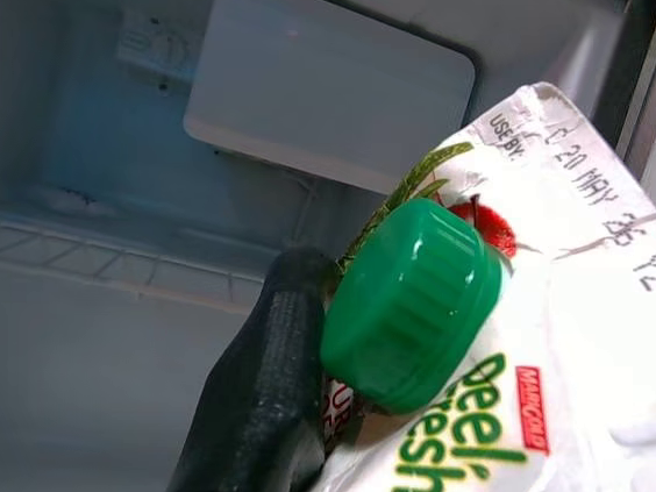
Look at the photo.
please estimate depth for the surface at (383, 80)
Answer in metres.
The estimated depth of the surface at (383, 80) from the camera is 0.303 metres.
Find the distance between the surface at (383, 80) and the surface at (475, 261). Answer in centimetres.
A string stretched from the surface at (383, 80) to the surface at (475, 261) would measure 26.6 centimetres.
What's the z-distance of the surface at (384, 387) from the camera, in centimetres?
Measured from the camera, the surface at (384, 387) is 6.3 centimetres away.
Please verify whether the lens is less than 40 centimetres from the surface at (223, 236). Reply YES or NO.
NO
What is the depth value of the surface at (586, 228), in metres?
Relative to the camera, the surface at (586, 228) sits at a depth of 0.063 metres.
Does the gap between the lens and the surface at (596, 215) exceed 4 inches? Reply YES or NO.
NO
